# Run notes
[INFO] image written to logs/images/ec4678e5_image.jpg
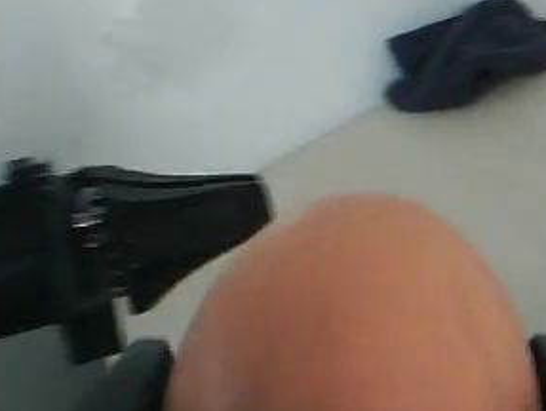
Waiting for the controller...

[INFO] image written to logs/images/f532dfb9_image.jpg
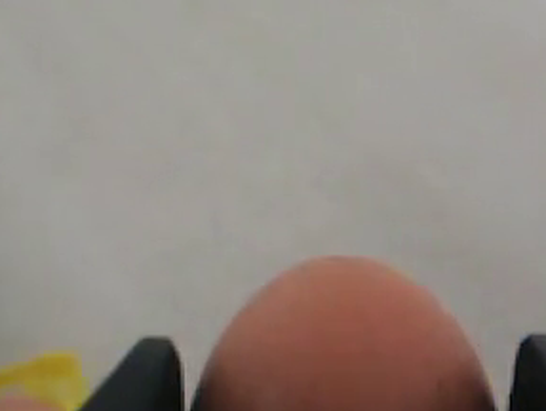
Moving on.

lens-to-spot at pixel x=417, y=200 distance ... 48.4 cm
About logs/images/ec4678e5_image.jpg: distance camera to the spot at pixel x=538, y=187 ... 67.9 cm
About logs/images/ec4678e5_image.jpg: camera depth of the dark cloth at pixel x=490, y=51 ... 82.2 cm
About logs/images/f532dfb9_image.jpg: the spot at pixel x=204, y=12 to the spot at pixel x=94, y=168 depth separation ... 9.4 cm
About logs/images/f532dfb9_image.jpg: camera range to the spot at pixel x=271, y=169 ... 50.0 cm
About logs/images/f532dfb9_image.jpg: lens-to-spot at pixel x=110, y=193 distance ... 49.0 cm
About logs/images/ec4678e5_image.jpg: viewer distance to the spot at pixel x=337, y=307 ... 9.3 cm
